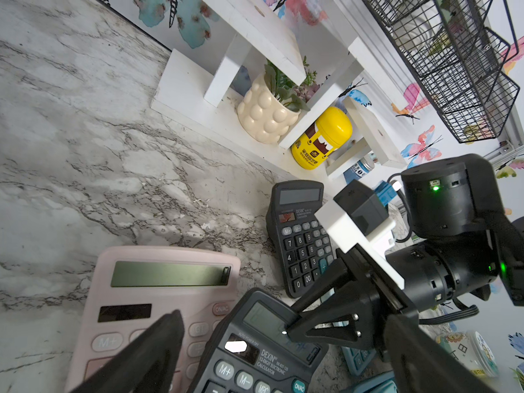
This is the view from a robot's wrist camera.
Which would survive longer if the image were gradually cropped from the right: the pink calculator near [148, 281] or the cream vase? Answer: the pink calculator
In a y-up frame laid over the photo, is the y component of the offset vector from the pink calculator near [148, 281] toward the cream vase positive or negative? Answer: positive
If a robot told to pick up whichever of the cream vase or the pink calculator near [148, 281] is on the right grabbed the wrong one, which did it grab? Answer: the pink calculator
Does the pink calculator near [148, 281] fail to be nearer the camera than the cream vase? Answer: no
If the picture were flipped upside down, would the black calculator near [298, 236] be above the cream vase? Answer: yes
